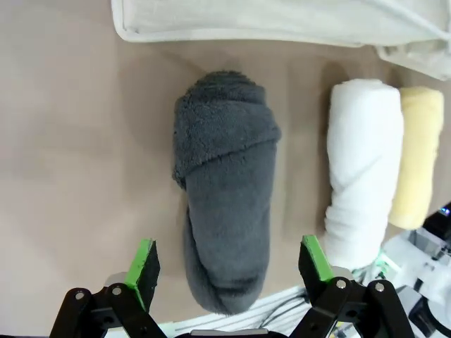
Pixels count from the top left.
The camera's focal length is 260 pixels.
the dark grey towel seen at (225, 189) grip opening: 0.065 meters
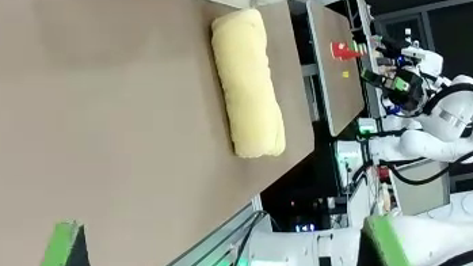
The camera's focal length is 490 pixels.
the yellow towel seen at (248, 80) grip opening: 0.072 meters
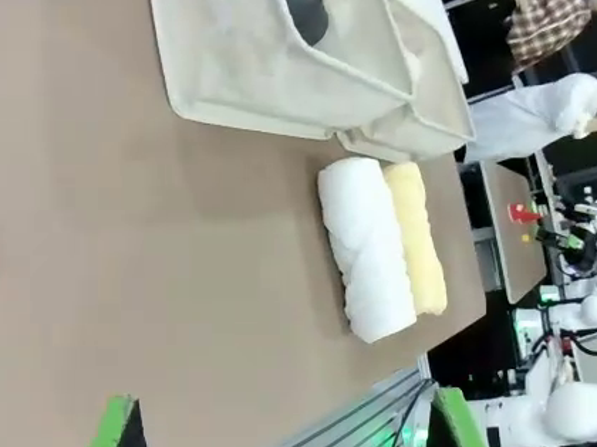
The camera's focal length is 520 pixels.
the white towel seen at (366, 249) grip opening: 0.081 meters
